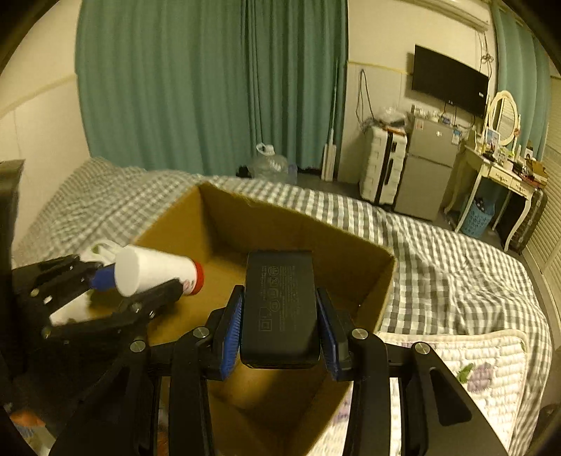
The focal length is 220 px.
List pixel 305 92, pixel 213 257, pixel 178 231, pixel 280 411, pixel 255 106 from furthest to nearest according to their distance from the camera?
pixel 255 106 > pixel 305 92 > pixel 213 257 > pixel 178 231 > pixel 280 411

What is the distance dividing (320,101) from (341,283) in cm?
197.9

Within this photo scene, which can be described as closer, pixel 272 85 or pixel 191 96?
pixel 191 96

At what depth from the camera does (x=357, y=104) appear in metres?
1.544

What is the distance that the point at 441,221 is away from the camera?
153.1 cm

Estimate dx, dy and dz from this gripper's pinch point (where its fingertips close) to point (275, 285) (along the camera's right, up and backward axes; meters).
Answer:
(-0.003, 0.012, 0.022)

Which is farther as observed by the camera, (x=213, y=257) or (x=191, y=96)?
(x=191, y=96)

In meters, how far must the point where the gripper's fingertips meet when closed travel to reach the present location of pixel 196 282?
0.083

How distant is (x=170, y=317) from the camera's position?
0.760ft

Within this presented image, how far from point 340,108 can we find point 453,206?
1.406 m

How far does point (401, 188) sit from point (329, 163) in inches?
30.80

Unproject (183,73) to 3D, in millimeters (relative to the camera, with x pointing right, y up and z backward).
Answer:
(-625, 1052, -999)

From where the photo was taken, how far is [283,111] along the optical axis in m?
1.861

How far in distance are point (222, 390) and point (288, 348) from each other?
0.154 meters

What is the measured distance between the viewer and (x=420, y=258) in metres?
0.265

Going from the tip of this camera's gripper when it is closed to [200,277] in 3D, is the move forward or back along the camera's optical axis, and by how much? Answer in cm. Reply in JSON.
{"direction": "forward", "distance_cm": 4.7}

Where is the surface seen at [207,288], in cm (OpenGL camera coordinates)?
(-9.5, -6.9, -26.6)

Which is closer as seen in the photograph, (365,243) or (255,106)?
(365,243)

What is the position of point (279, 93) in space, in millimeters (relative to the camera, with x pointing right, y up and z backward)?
(-2, 1362, -1750)

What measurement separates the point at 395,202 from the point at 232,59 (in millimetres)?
1863

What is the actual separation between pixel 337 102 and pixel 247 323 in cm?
204.0

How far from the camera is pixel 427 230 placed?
354 millimetres

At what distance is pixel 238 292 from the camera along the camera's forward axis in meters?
0.105

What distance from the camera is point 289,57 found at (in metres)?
1.475

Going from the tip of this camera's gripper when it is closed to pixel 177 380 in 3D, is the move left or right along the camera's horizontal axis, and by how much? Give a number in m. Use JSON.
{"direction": "left", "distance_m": 0.032}

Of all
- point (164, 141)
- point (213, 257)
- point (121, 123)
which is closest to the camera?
point (213, 257)

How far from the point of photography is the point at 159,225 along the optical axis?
19.8 centimetres
